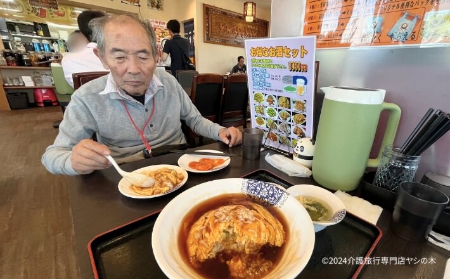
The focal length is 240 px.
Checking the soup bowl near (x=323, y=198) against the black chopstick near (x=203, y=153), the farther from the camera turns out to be the black chopstick.
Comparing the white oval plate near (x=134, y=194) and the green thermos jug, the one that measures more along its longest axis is the green thermos jug.
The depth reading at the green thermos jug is 50.5 centimeters.
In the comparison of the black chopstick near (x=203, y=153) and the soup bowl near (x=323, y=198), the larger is the black chopstick.
